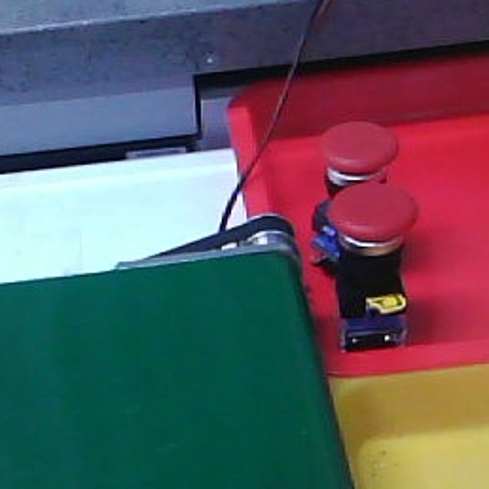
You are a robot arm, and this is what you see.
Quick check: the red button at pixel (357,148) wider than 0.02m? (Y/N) Y
